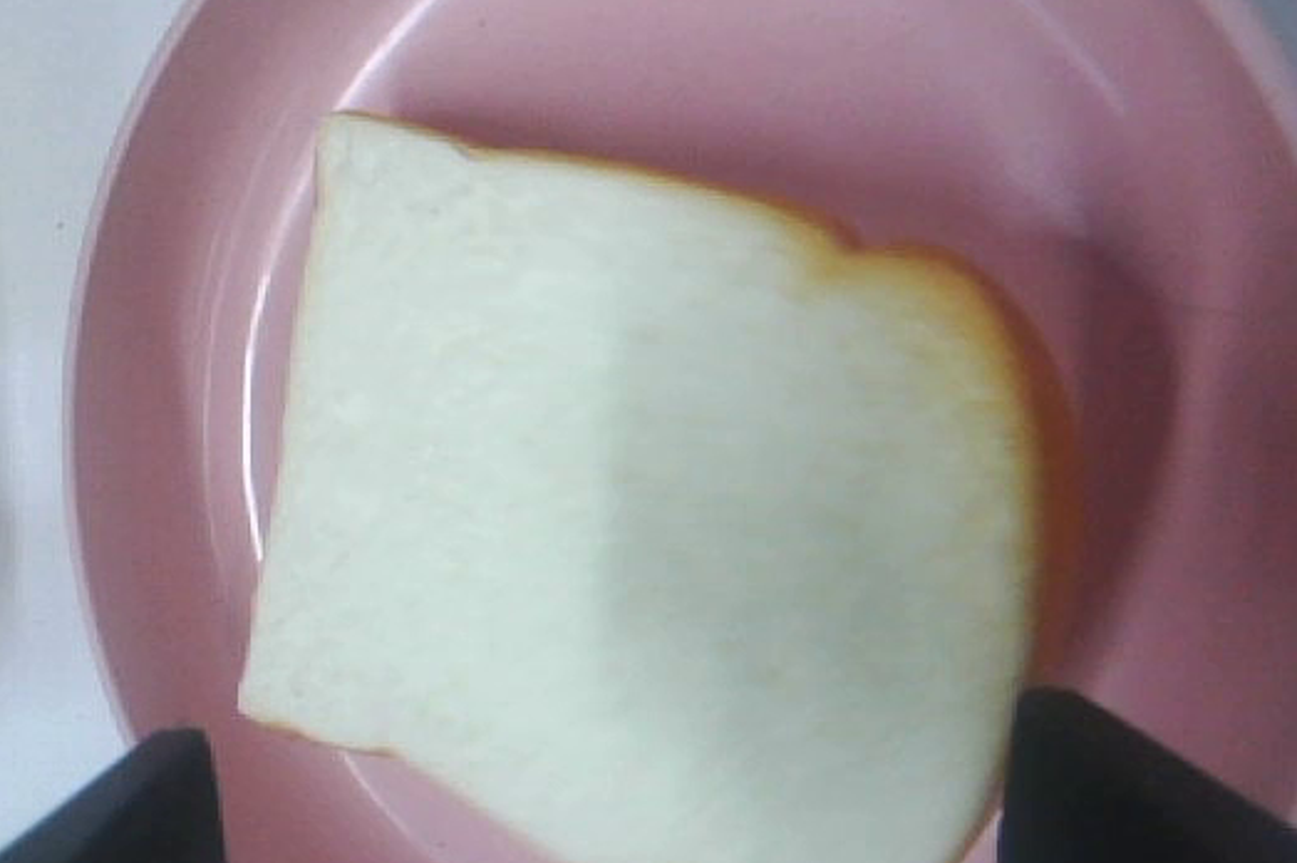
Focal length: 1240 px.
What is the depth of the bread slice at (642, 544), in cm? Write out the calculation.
True span ≈ 11.9 cm
Endpoints: (280, 474), (1033, 620)
Apparent span = √((1033 - 280)² + (620 - 474)²) = 767 px
Distance from the camera = focal length × true span / apparent span = 1240 × 11.9 / 767 = 19.2 cm
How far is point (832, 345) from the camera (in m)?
0.17
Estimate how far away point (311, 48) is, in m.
0.21
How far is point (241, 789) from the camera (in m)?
0.23
